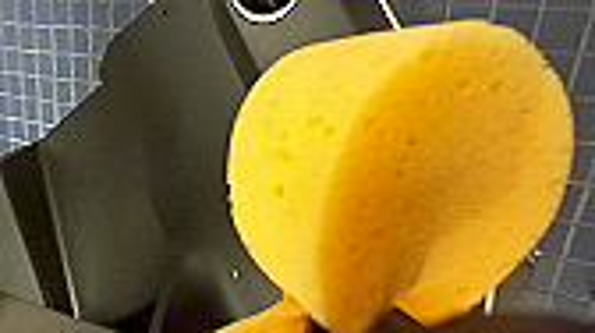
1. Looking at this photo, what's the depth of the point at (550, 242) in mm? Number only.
432
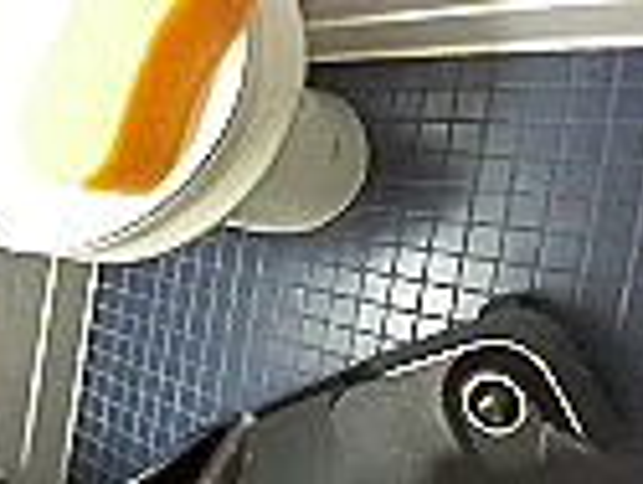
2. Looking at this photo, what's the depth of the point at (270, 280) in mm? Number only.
871
